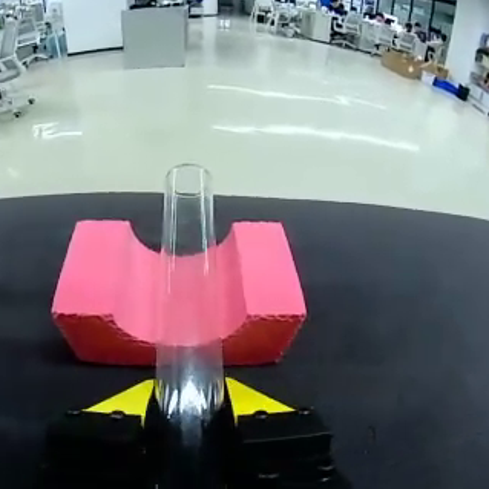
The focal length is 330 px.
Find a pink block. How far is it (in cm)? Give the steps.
Position in the image: (105, 302)
Endpoints: (55, 292), (301, 292)
Size in the image = 301 - 55 = 246 px
True size ≈ 7.9 cm
Distance from the camera = focal length * true size / size in the image = 330 * 7.9 / 246 = 10.6 cm
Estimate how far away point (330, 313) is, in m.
0.139
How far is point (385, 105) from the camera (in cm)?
273.0
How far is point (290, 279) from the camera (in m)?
0.104
